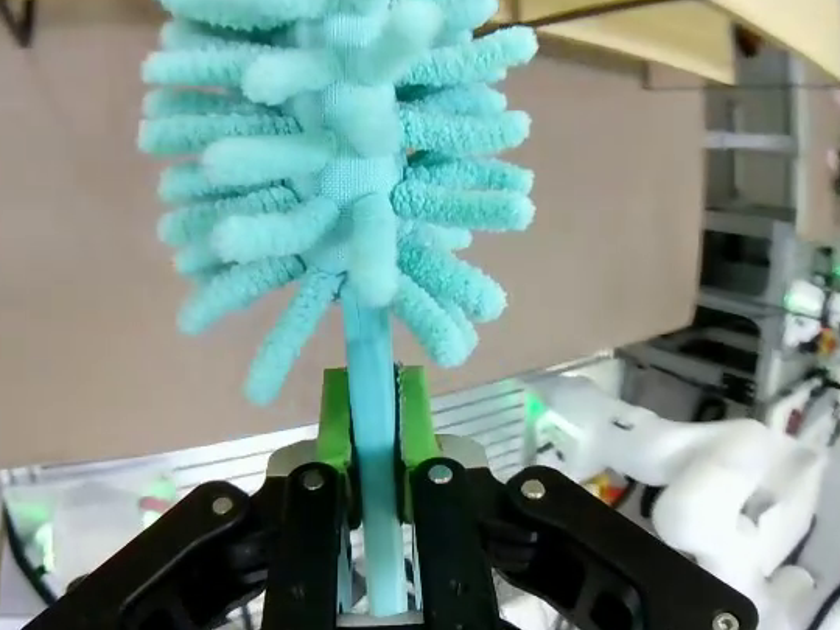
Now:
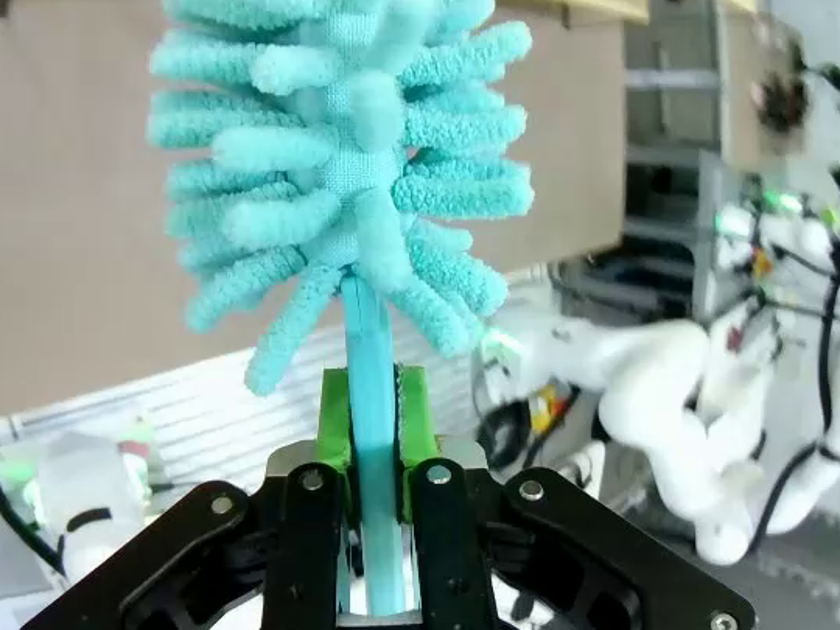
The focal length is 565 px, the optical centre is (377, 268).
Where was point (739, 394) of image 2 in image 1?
[794, 478]
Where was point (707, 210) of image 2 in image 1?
[777, 284]
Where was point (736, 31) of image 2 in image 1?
[814, 94]
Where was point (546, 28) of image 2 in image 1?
[625, 87]
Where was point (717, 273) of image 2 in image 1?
[783, 351]
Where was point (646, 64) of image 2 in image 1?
[722, 125]
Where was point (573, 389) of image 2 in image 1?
[629, 480]
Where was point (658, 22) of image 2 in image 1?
[735, 82]
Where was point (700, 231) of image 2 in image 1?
[769, 305]
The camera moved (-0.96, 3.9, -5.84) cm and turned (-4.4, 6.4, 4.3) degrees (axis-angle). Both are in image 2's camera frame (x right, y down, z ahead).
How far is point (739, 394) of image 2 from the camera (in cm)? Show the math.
In image 1: (794, 478)
Lens distortion: too large to triangulate
Depth by eye ≈ 180.3 cm
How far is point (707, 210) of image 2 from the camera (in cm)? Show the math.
In image 1: (777, 284)
Lens distortion: too large to triangulate
Depth by eye ≈ 169.6 cm
